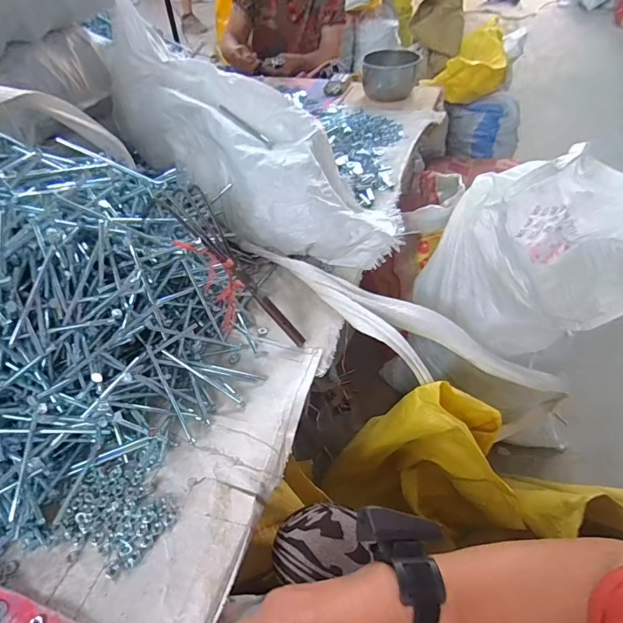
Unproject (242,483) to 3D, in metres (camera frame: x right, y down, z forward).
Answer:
(-0.083, 0.206, 0.466)

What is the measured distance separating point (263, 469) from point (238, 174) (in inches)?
18.81

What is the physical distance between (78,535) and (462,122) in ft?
5.24

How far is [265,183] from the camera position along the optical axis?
2.252ft

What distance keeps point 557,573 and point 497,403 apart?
24.40 inches

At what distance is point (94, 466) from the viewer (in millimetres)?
478

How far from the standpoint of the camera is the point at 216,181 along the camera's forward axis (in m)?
0.78

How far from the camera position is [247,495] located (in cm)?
45.7

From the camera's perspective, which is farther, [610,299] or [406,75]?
[406,75]

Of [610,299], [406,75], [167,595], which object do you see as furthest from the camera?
[406,75]

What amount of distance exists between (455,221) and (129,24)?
2.235 feet

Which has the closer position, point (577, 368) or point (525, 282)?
point (525, 282)

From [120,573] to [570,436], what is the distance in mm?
1039

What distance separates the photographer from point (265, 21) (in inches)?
59.17

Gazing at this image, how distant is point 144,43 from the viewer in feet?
2.65

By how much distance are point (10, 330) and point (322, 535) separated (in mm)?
419

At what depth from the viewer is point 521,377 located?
2.513 feet

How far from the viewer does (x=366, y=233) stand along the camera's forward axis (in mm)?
710

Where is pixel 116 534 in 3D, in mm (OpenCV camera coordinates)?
(-217, 248, 423)

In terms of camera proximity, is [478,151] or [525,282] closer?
[525,282]

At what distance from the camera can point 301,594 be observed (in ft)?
0.95

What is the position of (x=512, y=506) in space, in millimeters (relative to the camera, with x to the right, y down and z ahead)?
(294, 288, 591)

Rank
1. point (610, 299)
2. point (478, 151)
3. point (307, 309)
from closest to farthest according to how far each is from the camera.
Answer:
point (307, 309) → point (610, 299) → point (478, 151)
